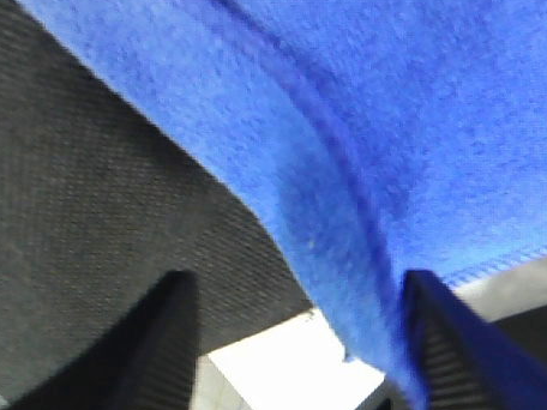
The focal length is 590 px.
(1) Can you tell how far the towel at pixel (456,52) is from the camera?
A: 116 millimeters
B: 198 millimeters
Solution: A: 116 millimeters
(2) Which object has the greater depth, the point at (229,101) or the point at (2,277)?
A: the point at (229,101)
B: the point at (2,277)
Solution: B: the point at (2,277)
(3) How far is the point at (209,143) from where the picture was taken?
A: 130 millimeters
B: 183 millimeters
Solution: A: 130 millimeters
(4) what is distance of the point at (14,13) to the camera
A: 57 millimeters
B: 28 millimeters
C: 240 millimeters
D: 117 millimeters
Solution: D: 117 millimeters
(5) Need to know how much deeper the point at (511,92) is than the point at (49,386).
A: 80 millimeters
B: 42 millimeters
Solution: B: 42 millimeters
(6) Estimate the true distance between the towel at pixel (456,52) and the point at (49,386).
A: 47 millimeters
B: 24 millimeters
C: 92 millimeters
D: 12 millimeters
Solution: C: 92 millimeters
